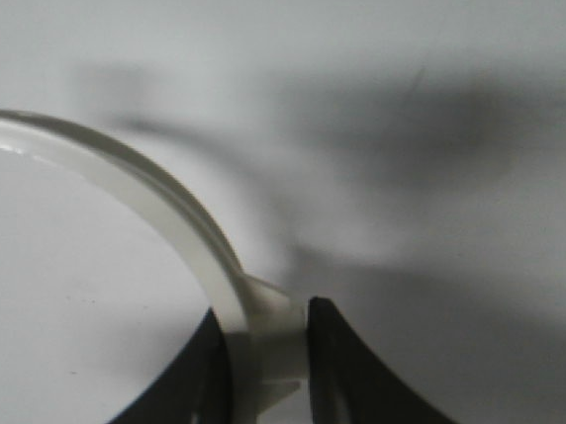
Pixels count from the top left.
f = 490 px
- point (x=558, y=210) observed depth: 5.7 inches
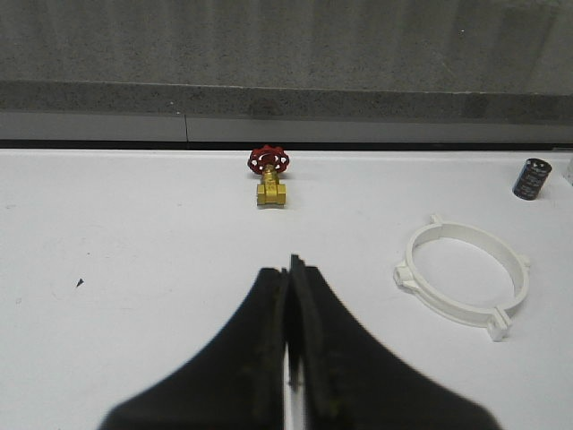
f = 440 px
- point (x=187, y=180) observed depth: 21.7 inches
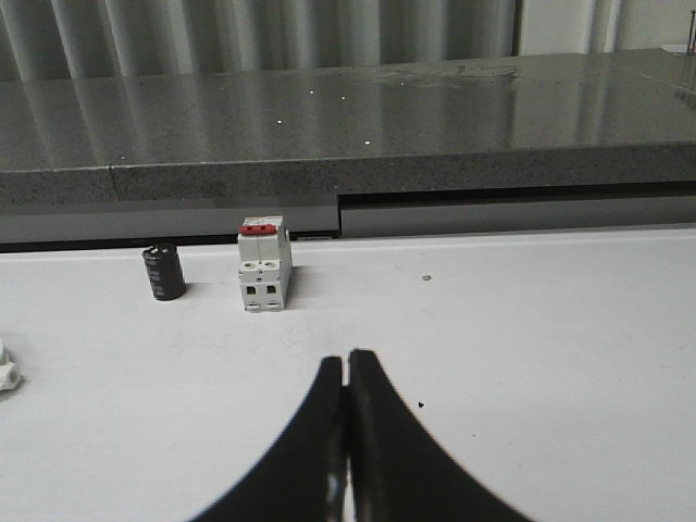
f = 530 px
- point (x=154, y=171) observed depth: 21.4 inches
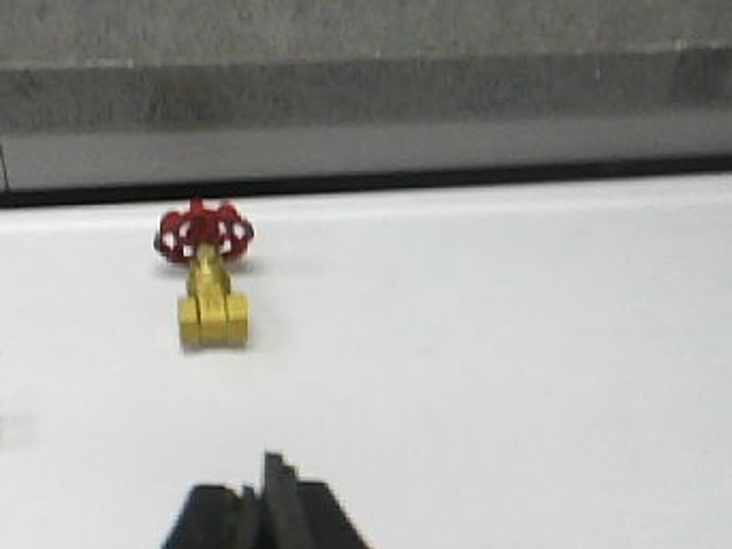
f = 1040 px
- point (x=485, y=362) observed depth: 20.5 inches
